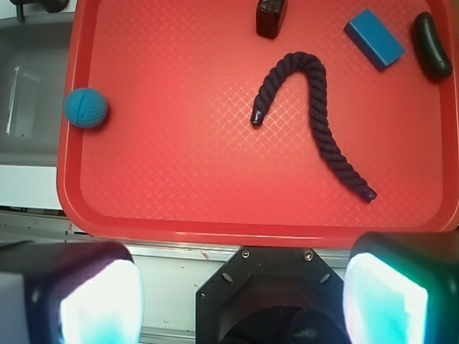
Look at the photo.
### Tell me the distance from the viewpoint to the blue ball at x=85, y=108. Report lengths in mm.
269

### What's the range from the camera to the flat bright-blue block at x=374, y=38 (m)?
0.281

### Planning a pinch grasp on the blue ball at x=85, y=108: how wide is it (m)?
0.041

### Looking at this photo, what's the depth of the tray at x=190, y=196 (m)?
0.286

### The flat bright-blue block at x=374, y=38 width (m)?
0.035

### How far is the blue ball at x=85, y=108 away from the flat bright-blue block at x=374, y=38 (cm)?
30.1

